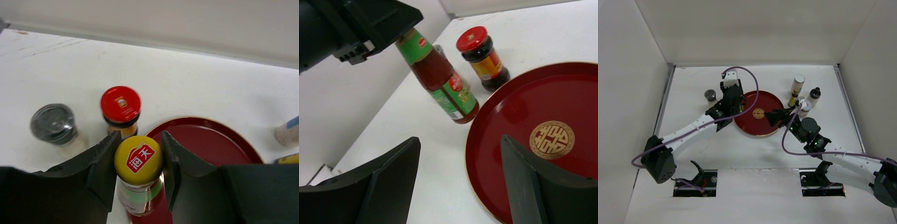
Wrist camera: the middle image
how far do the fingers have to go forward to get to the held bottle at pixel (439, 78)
Close to 0.136 m.

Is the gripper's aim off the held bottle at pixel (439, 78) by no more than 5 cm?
No.

